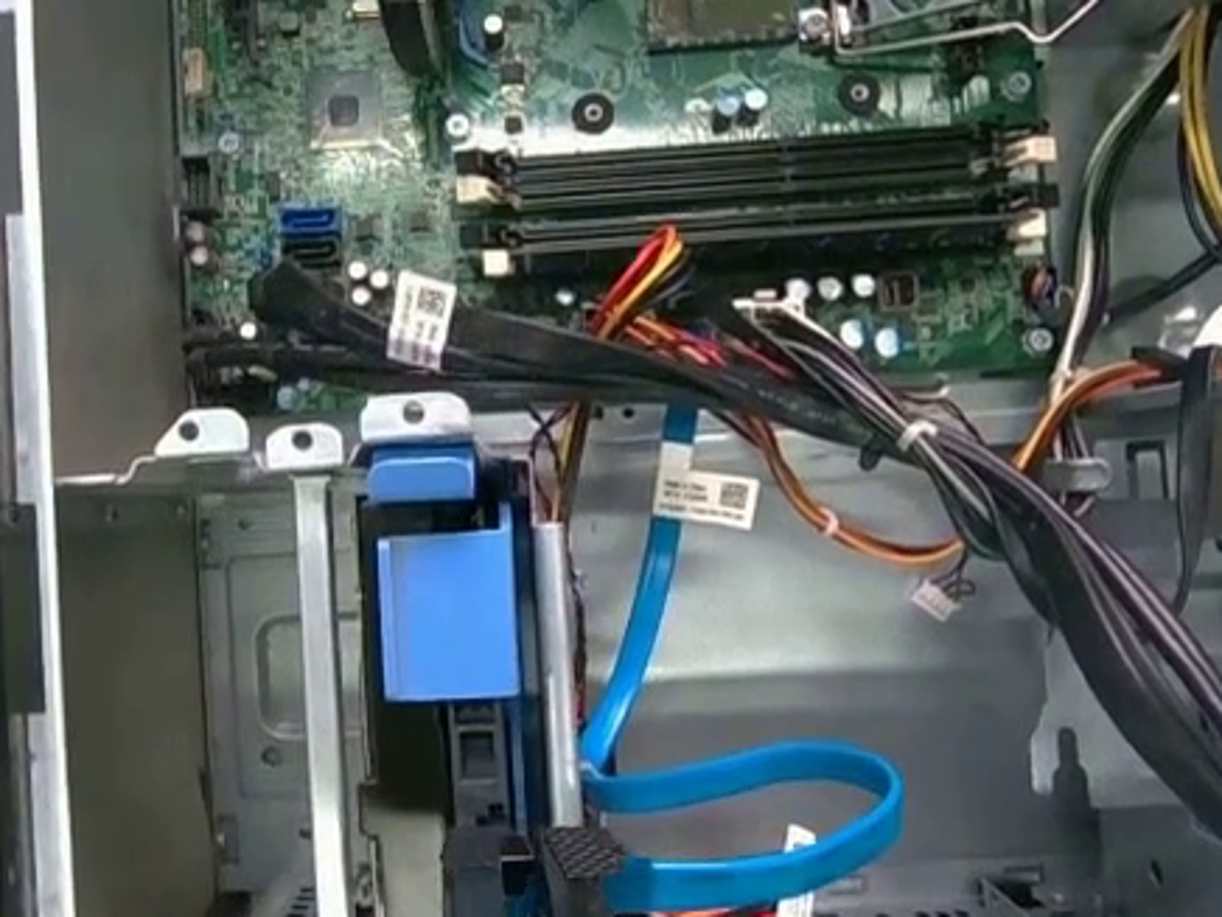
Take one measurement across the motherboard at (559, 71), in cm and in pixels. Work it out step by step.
Real size ~ 24.3 cm
Edges: (177, 71), (1038, 71)
Size in pixels = 1038 - 177 = 861 px
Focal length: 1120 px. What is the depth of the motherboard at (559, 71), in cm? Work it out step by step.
Depth = focal length * real size / size in pixels = 1120 * 24.3 / 861 = 31.6 cm
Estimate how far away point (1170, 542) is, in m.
0.241
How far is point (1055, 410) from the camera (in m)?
0.285
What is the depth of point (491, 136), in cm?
31.8
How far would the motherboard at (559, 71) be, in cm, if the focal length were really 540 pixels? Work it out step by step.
Depth = focal length * real size / size in pixels = 540 * 24.3 / 861 = 15.2 cm
